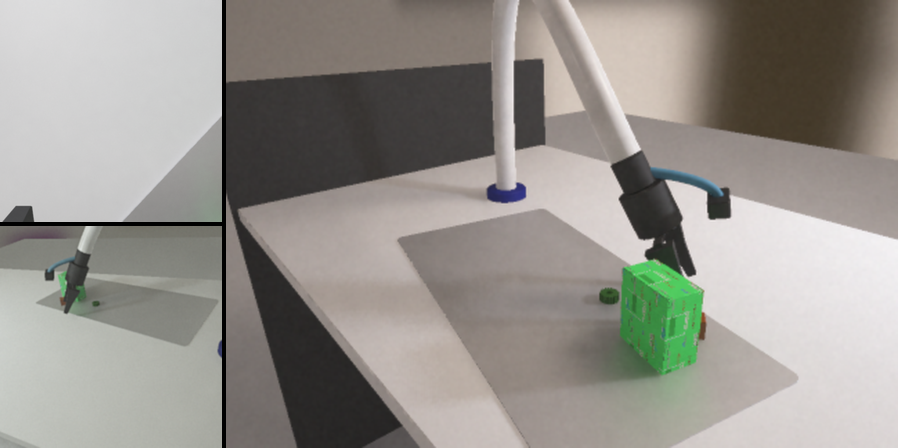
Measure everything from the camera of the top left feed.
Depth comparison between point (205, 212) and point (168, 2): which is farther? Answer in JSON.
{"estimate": "point (168, 2)"}
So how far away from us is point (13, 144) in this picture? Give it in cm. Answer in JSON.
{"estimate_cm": 13.6}
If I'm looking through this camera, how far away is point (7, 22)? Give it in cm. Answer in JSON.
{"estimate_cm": 14.8}
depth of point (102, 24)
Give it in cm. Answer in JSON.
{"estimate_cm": 14.8}
